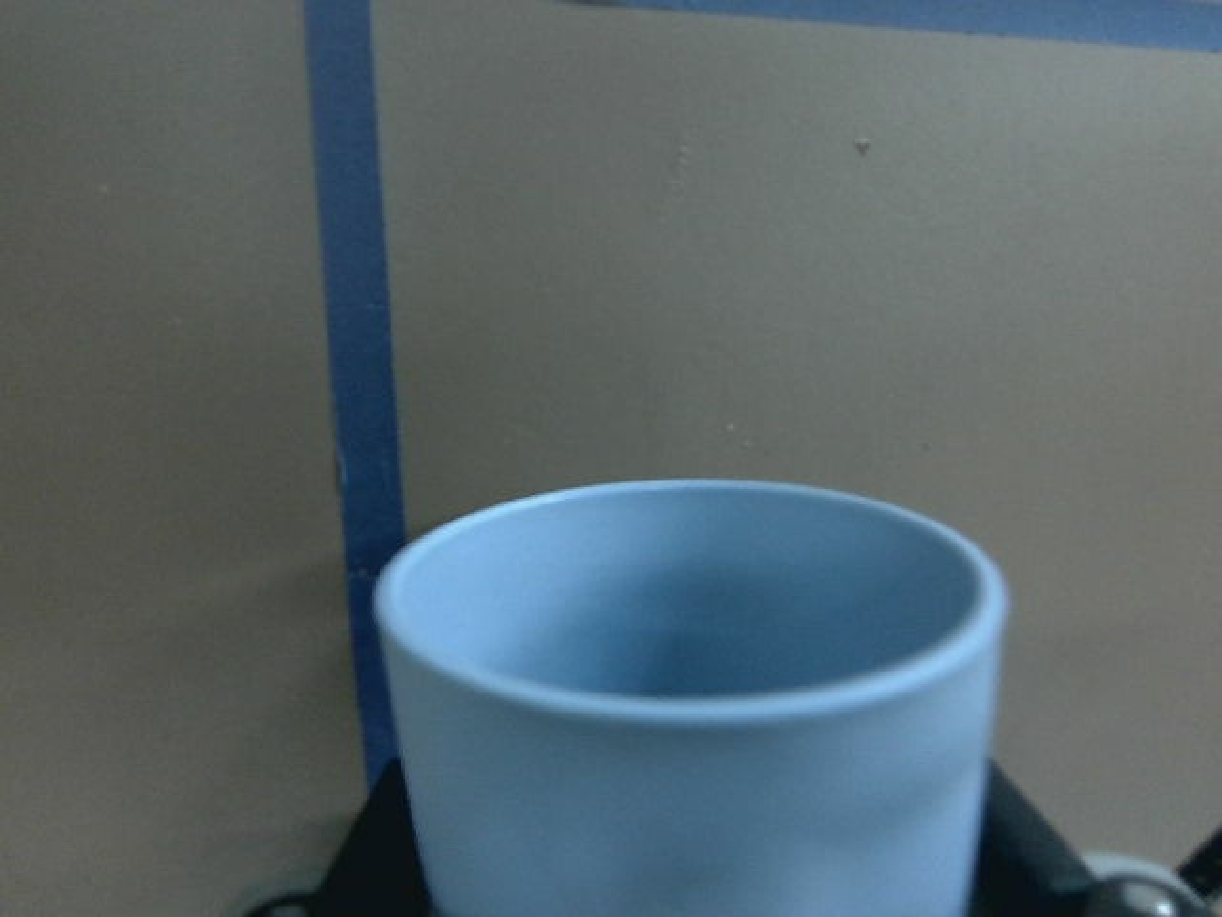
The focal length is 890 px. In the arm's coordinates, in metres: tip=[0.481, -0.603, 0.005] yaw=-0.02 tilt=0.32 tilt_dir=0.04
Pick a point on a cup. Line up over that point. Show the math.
Cup: pixel (663, 612)
Where the gripper would land: (668, 766)
Offset right in the picture: about -0.005 m
Offset up in the picture: about 0.033 m
Picture right, in the arm's axes = (cos(yaw), sin(yaw)) = (cos(-0.02), sin(-0.02)) = (1.000, -0.020)
Picture up, in the arm's axes = (-sin(yaw), cos(yaw)) = (0.020, 1.000)
Move = offset right * picture right + offset up * picture up = -0.005 * (1.000, -0.020) + 0.033 * (0.020, 1.000) = (-0.004, 0.033) m
Target = tip + move = (0.481, -0.603) + (-0.004, 0.033) = (0.477, -0.570) m
Length of the move = sqrt((-0.004)^2 + 0.033^2) = 0.033 m
Lined up before the move (within 0.02 m)? 0.033 >= 0.02, so no
